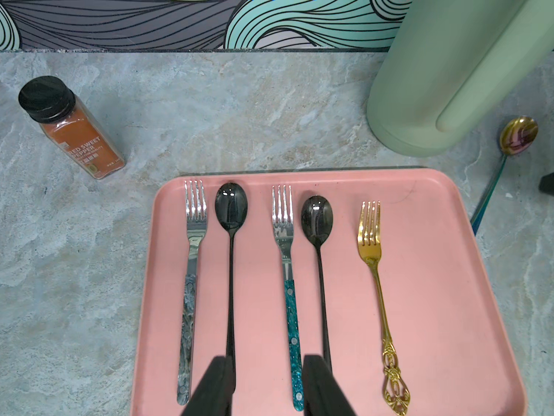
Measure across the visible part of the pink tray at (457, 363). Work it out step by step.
True span ~ 32.6 cm
Edges: (196, 311), (496, 302)
Span in pixels = sqrt((496 - 196)**2 + (311 - 302)**2) = 300 px
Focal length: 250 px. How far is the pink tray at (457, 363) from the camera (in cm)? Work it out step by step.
Distance from the camera = focal length * true span / span in pixels = 250 * 32.6 / 300 = 27.2 cm
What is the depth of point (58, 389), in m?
0.243
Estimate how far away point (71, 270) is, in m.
0.281
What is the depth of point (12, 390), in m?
0.242
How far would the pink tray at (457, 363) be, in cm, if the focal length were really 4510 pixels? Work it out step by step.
Distance from the camera = focal length * true span / span in pixels = 4510 * 32.6 / 300 = 490.1 cm
